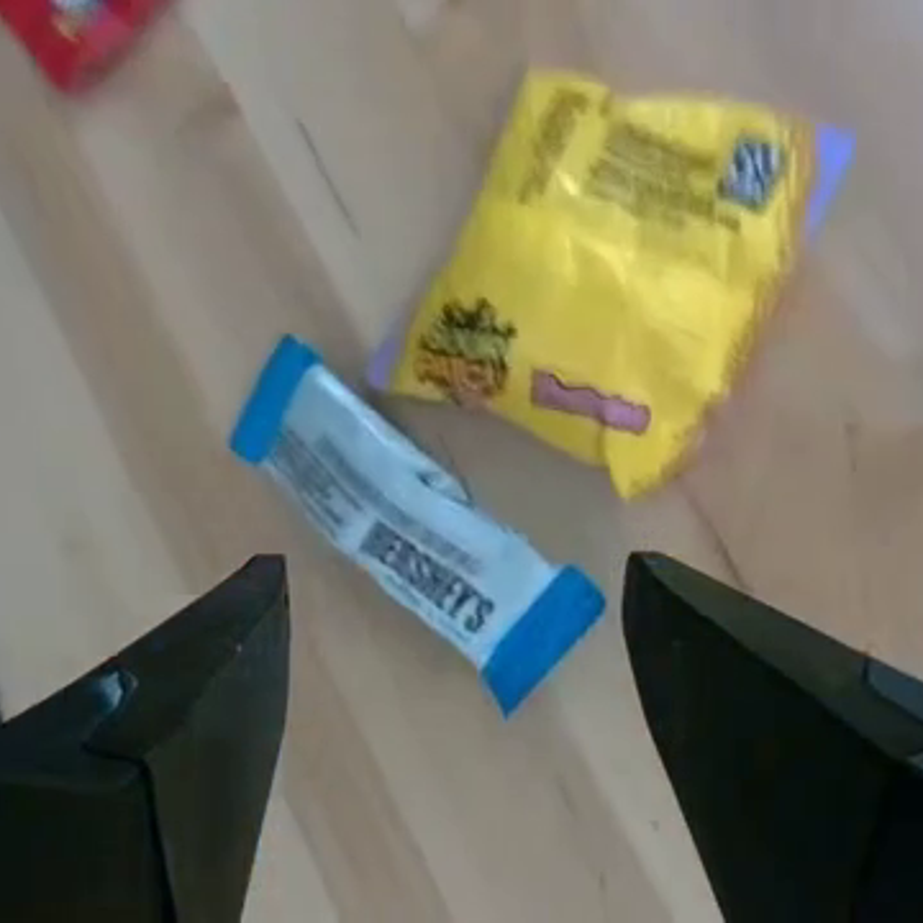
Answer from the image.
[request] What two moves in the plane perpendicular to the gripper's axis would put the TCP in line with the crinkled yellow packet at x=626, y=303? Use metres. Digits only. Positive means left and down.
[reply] (-0.029, -0.029)
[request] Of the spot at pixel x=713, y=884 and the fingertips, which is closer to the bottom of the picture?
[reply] the spot at pixel x=713, y=884
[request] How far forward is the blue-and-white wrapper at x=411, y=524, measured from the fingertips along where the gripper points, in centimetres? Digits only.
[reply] 6.1
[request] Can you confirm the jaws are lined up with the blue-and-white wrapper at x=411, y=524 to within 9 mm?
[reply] no
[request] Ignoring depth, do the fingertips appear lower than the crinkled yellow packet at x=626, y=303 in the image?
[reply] yes
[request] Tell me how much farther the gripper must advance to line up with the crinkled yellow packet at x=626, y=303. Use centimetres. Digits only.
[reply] 5.1
